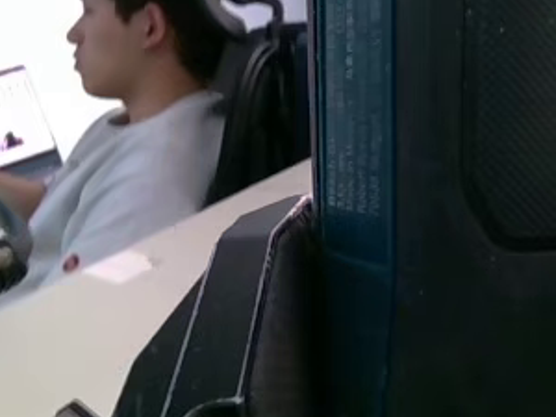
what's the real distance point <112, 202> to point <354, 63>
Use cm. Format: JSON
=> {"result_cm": 90.7}
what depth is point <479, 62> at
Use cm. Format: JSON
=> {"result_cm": 7.0}
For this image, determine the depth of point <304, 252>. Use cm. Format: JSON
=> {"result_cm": 8.9}
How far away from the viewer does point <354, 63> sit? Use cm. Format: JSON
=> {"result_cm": 7.6}
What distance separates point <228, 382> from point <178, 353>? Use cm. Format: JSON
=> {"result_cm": 0.7}
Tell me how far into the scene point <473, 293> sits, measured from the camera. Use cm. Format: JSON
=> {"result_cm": 7.5}
